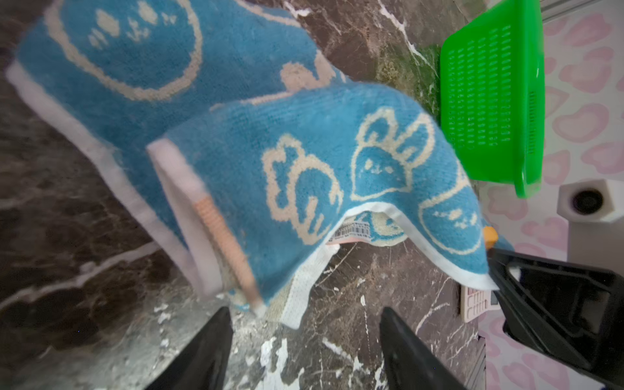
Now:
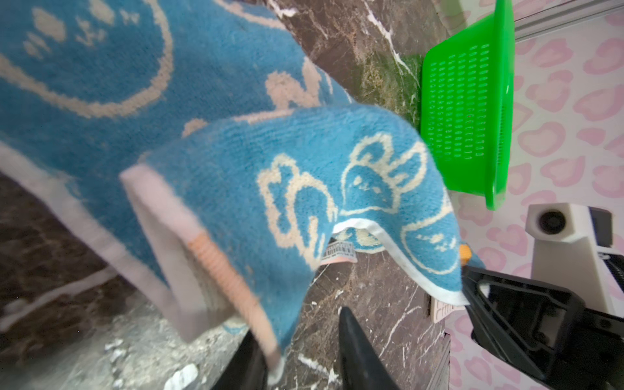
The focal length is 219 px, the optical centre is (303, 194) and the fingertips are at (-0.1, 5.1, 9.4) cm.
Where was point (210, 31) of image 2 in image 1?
[233, 27]
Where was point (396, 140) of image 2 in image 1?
[398, 113]
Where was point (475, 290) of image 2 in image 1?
[504, 273]
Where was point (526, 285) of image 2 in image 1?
[561, 267]
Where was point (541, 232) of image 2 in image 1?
[575, 213]
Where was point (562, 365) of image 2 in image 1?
[609, 352]
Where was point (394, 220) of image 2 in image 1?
[410, 199]
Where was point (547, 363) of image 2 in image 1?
[592, 351]
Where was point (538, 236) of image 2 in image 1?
[573, 217]
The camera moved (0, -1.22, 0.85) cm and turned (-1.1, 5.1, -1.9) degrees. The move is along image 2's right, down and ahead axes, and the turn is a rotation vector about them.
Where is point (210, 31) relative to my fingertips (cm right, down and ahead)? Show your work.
Match in image 1: (233, 27)
Lens distortion: small, but non-square pixels can throw off triangulation
Depth by eye ≈ 9.2 cm
Right of the camera ≈ -3.9 cm
Down from the camera ≈ -6.4 cm
Offset = (right, down, depth) − fingertips = (-3.9, -6.4, 9.2) − (-0.1, 5.1, 9.4) = (-3.8, -11.5, -0.2) cm
Is that point where the fingertips would close? no
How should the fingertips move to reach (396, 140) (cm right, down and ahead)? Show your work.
Match in image 1: (398, 113)
Lens distortion: small, but non-square pixels can throw off triangulation
Depth by eye ≈ 9.6 cm
Right of the camera ≈ 4.1 cm
Down from the camera ≈ -2.2 cm
Offset = (right, down, depth) − fingertips = (4.1, -2.2, 9.6) − (-0.1, 5.1, 9.4) = (4.2, -7.3, 0.2) cm
Is that point where the fingertips would close? no
